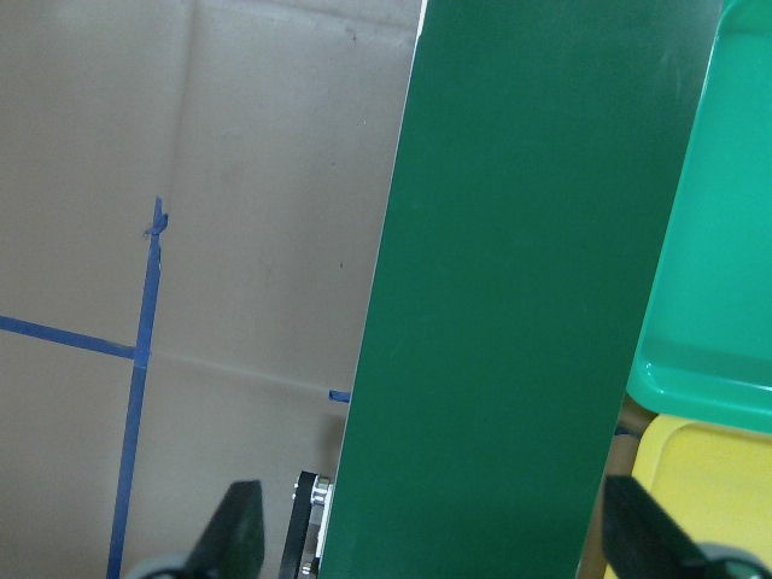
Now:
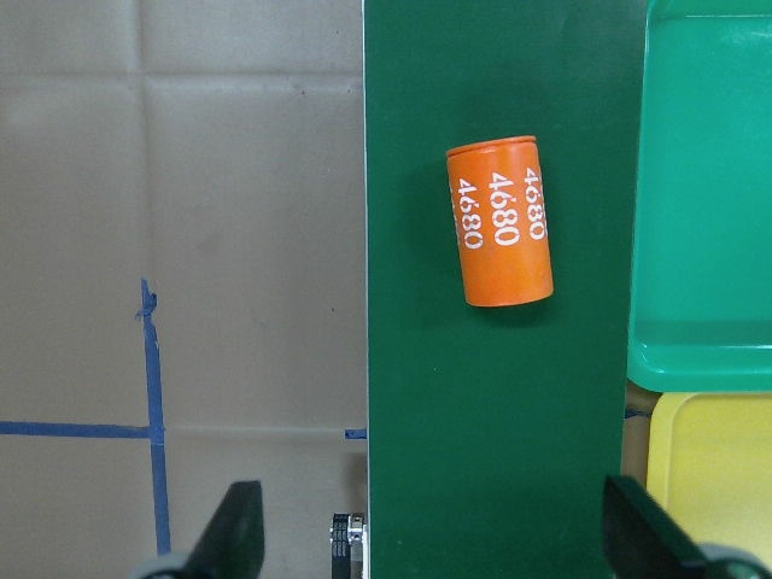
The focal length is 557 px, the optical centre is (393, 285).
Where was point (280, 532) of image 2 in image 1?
[245, 479]
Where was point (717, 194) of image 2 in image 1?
[754, 223]
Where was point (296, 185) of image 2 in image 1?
[329, 131]
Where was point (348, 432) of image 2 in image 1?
[332, 393]
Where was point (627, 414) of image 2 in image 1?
[618, 431]
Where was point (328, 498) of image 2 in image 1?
[299, 456]
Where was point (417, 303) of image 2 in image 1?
[429, 268]
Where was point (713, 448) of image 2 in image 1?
[698, 481]
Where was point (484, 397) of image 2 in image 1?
[478, 377]
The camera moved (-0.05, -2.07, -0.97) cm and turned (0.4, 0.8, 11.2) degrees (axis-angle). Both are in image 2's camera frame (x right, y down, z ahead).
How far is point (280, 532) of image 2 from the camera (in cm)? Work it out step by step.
Match in image 1: (245, 479)
Lens distortion: small
With the camera's turn undone = (245, 479) rotated by (-0.4, -0.8, -11.2) degrees = (277, 510)
Disparity in y = 510 - 532 = -22 px
Pixels from centre = 510 - 285 = 225 px
Depth = (focal length * move down - pixels from centre * move ahead) / disparity = (557 * (-2.07) - 225 * (-0.97)) / (-22) = (-1152.99 - (-218.25)) / (-22) = -934.74 / (-22) = 42.5 cm
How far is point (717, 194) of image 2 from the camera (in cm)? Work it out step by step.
Match in image 1: (754, 223)
Lens distortion: small
With the camera's turn undone = (754, 223) rotated by (-0.4, -0.8, -11.2) degrees = (724, 160)
Disparity in y = 160 - 194 = -34 px
Pixels from centre = 160 - 285 = -125 px
Depth = (focal length * move down - pixels from centre * move ahead) / disparity = (557 * (-2.07) - (-125) * (-0.97)) / (-34) = (-1152.99 - 121.25) / (-34) = -1274.24 / (-34) = 37.5 cm
